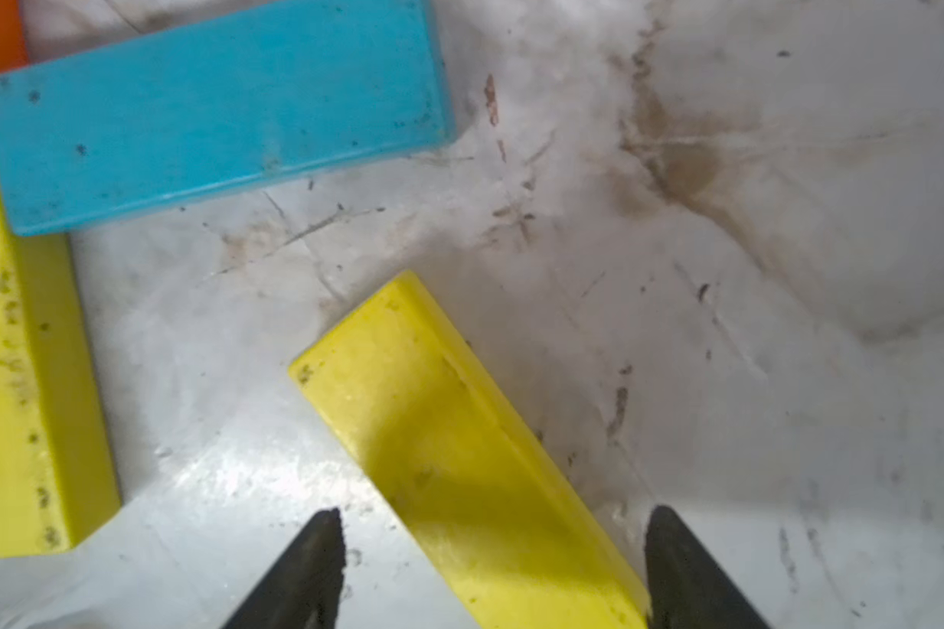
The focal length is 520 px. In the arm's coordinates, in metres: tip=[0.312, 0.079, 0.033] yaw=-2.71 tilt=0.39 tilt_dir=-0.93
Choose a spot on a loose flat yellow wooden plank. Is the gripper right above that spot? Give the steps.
Loose flat yellow wooden plank: pixel (465, 472)
Where the gripper would land: (501, 519)
Error right in the image ≈ -0.007 m
Error up in the image ≈ 0.009 m
Image right, in the arm's axes = (cos(yaw), sin(yaw)) = (cos(-2.71), sin(-2.71)) = (-0.908, -0.418)
Image up, in the arm's axes = (-sin(yaw), cos(yaw)) = (0.418, -0.908)
Move = error right × image right + error up × image up = -0.007 × (-0.908, -0.418) + 0.009 × (0.418, -0.908) = (0.010, -0.005) m
New position = tip + move = (0.312, 0.079) + (0.010, -0.005) = (0.322, 0.074) m
Length of the move = √(0.010² + (-0.005)²) = 0.011 m
Lined up (within 0.02 m)? 0.011 < 0.02, so yes
